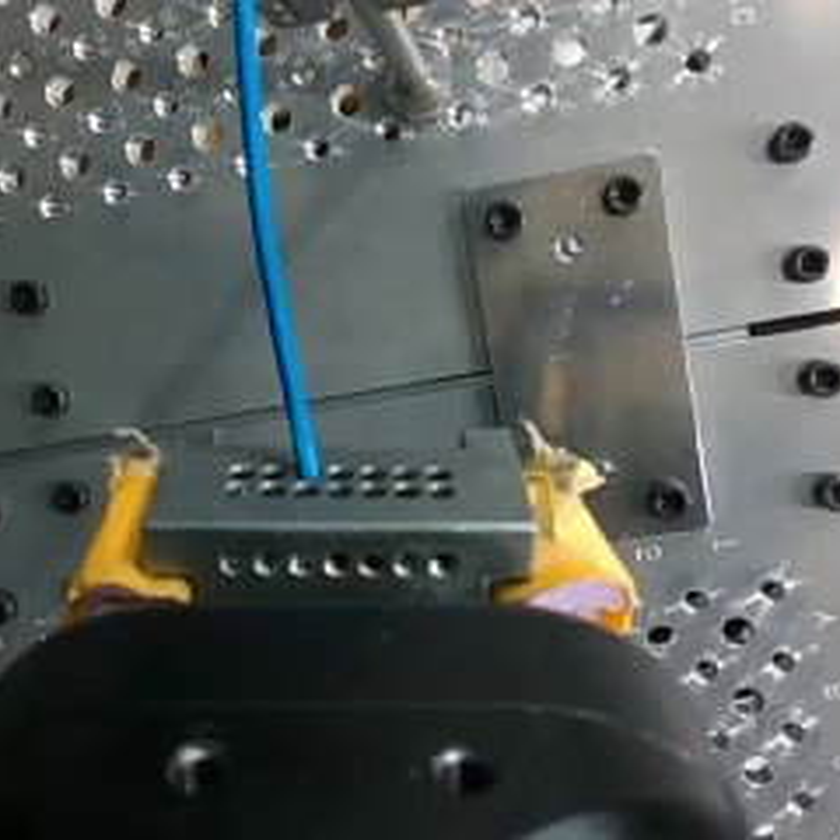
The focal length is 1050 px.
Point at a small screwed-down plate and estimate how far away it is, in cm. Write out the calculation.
Location: (568, 236)
Opposite edges: (558, 175), (628, 536)
Size in the image = sqrt((628 - 558)^2 + (536 - 175)^2) = 368 px
True size ≈ 10.2 cm
Depth = focal length * true size / size in the image = 1050 * 10.2 / 368 = 29.1 cm
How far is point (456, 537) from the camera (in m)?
0.111
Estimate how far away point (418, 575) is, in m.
0.113
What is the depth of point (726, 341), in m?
0.294
